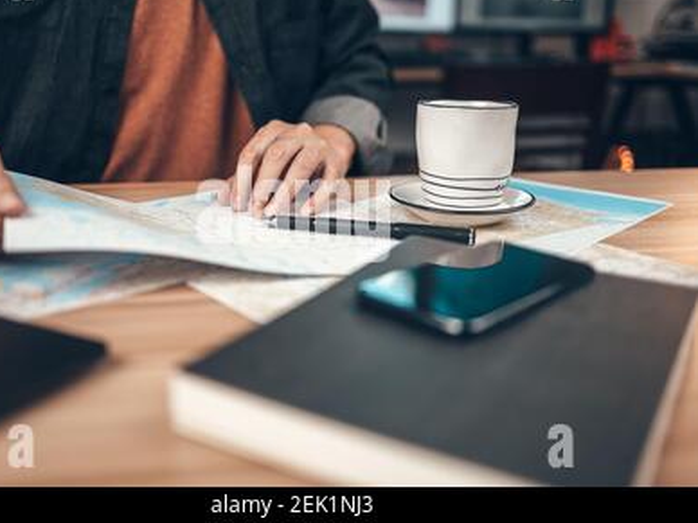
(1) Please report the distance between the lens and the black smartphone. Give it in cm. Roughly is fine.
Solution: Seen from the camera, the black smartphone lies at a depth of 65 cm.
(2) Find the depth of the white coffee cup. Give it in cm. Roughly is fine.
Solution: The distance between the lens and the white coffee cup is 84 cm.
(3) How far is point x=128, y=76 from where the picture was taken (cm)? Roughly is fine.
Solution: The distance between the lens and point x=128, y=76 is 114 cm.
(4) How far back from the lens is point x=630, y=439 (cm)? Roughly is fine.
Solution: Relative to the camera, point x=630, y=439 sits at a depth of 53 cm.
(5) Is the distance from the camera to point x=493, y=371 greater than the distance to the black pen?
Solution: no
